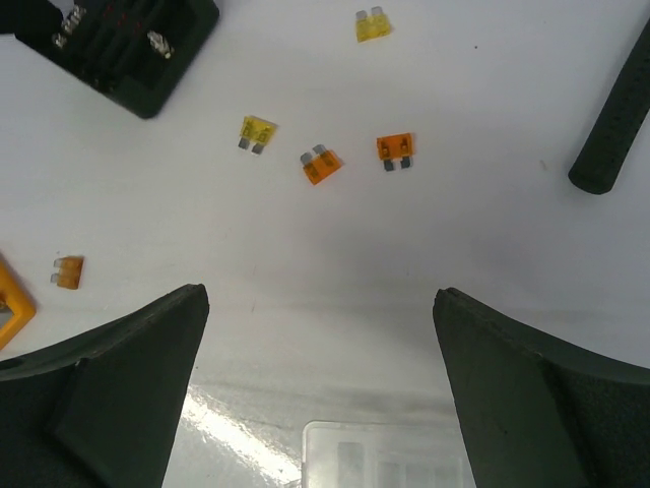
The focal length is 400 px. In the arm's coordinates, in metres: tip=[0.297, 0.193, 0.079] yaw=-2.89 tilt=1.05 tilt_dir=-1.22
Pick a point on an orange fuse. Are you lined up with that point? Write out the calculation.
Orange fuse: pixel (398, 146)
Where the gripper would land if it went straight down: (338, 300)
Gap right in the image: about 0.035 m
Gap up in the image: about 0.083 m
Image right, in the arm's axes = (cos(yaw), sin(yaw)) = (cos(-2.89), sin(-2.89)) = (-0.969, -0.249)
Image up, in the arm's axes = (-sin(yaw), cos(yaw)) = (0.249, -0.969)
Move = gap right * image right + gap up * image up = 0.035 * (-0.969, -0.249) + 0.083 * (0.249, -0.969) = (-0.013, -0.089) m
Goal = tip + move = (0.297, 0.193) + (-0.013, -0.089) = (0.284, 0.104) m
Length of the move = sqrt((-0.013)^2 + (-0.089)^2) = 0.090 m
Lined up (within 0.02 m)? 0.090 >= 0.02, so no
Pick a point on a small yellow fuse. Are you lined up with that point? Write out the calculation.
Small yellow fuse: pixel (376, 25)
Where the gripper would land if it went straight down: (338, 300)
Gap right in the image: about 0.025 m
Gap up in the image: about 0.156 m
Image right, in the arm's axes = (cos(yaw), sin(yaw)) = (cos(-2.89), sin(-2.89)) = (-0.969, -0.249)
Image up, in the arm's axes = (-sin(yaw), cos(yaw)) = (0.249, -0.969)
Move = gap right * image right + gap up * image up = 0.025 * (-0.969, -0.249) + 0.156 * (0.249, -0.969) = (0.015, -0.157) m
Goal = tip + move = (0.297, 0.193) + (0.015, -0.157) = (0.312, 0.036) m
Length of the move = sqrt(0.015^2 + (-0.157)^2) = 0.158 m
Lined up (within 0.02 m)? 0.158 >= 0.02, so no
